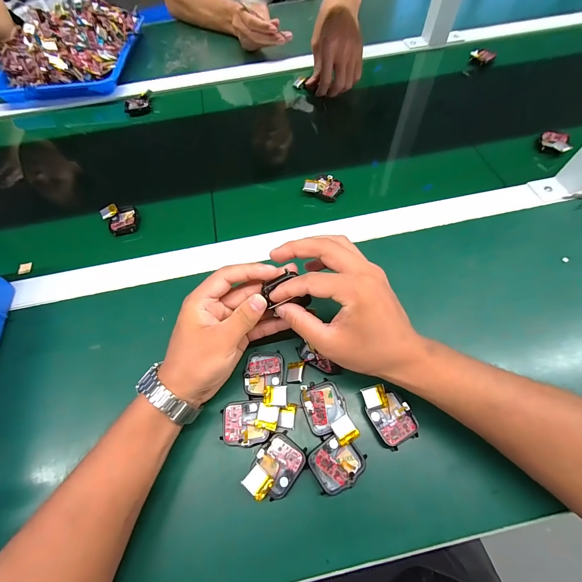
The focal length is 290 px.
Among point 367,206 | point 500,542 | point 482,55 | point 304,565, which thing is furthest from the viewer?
point 367,206

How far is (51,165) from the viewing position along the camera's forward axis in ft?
3.013

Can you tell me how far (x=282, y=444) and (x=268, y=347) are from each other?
0.095 meters

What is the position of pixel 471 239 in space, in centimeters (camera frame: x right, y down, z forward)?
(23.0, -6.6, 37.1)

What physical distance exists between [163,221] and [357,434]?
0.686m

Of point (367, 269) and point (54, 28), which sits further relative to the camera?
point (54, 28)

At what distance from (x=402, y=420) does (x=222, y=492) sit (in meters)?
0.173

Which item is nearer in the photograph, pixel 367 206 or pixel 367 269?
pixel 367 269

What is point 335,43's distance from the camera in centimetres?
45.3

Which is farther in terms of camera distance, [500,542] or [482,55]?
[482,55]

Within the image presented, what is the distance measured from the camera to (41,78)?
0.514 m

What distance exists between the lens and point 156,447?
0.229 metres

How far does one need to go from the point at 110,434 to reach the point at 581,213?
57.7cm

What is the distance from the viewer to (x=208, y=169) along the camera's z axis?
1363mm

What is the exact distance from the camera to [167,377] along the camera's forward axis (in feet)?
0.774

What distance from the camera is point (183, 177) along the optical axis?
1371mm

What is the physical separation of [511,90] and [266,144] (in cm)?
67.1

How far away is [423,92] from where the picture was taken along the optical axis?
65.5 cm

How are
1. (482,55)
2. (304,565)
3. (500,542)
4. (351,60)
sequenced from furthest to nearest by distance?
(482,55)
(351,60)
(500,542)
(304,565)

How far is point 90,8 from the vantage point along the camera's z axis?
1.897 ft

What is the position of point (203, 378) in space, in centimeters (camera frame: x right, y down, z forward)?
(-7.0, 7.0, 23.1)

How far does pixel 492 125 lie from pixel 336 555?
77.0 cm

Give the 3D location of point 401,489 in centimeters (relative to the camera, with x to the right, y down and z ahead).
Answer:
(9.6, 17.3, 25.3)
